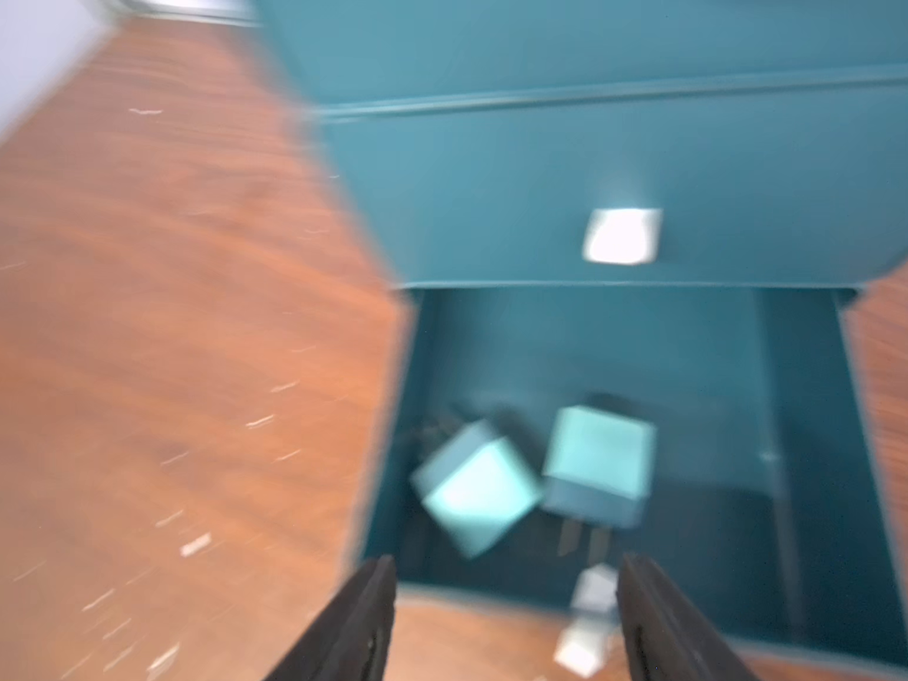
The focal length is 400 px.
Figure out whether the dark teal plastic drawer chest near (811, 128) lies left or right of the hand.
Answer:
right
In gripper-forward terms, how far away is the dark teal plastic drawer chest near (811, 128) from the tips?
Answer:
About 51mm along the axis.
wrist cam: the dark teal plastic drawer chest near (811, 128) above or below the jaws' center line, how far
Answer:
The dark teal plastic drawer chest near (811, 128) is 91mm up.
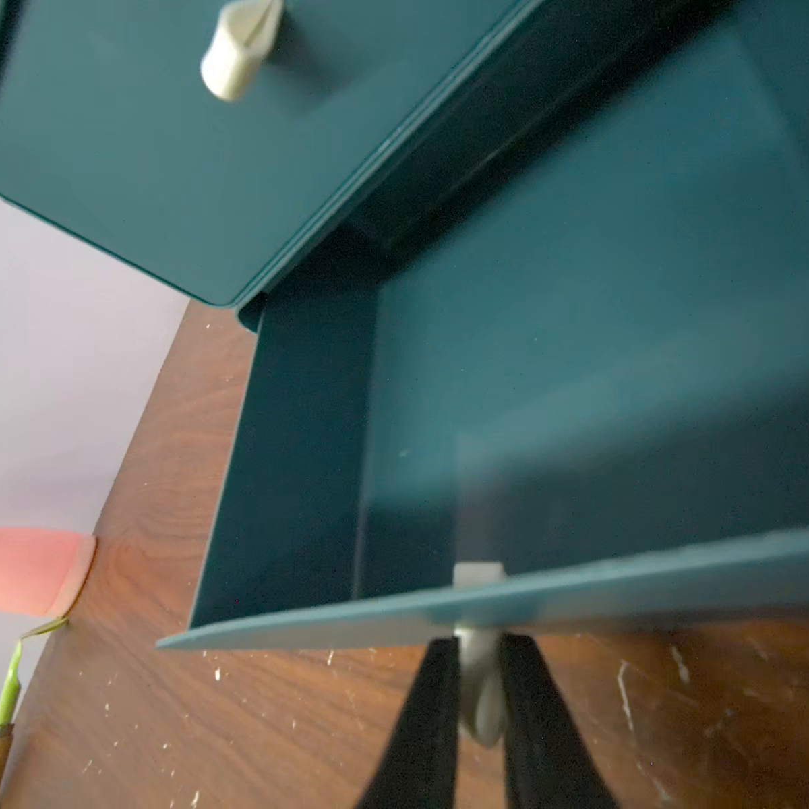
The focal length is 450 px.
Figure out whether the white handle near (239, 48) lies left or right of the hand.
Answer:
left
In gripper-forward terms, how far away is the dark teal plastic drawer chest near (657, 298) from the tips?
Answer:
About 58mm along the axis.
wrist cam: the white handle near (239, 48) above or below the jaws' center line, how far
Answer:
The white handle near (239, 48) is 108mm up.
